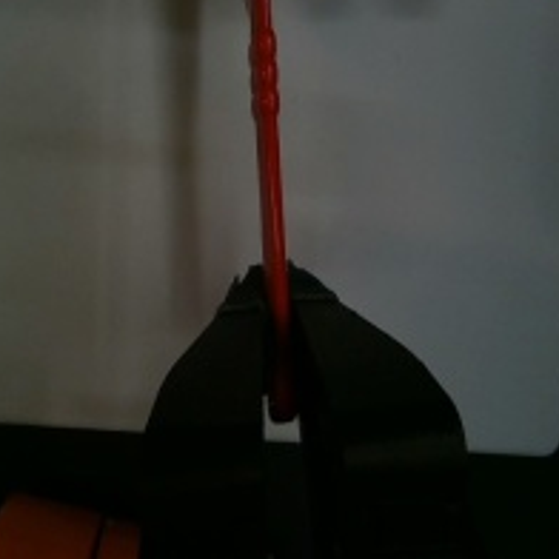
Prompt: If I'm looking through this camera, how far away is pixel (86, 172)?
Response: It's roughly 17.7 cm from the lens.

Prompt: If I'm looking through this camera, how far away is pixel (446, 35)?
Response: It's roughly 18.6 cm from the lens.

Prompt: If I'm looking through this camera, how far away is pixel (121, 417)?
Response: It's roughly 19.3 cm from the lens.

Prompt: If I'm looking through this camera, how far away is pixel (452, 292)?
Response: It's roughly 20.2 cm from the lens.

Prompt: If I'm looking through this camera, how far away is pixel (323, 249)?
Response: It's roughly 19.3 cm from the lens.

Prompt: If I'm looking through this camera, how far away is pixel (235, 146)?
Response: It's roughly 18.3 cm from the lens.

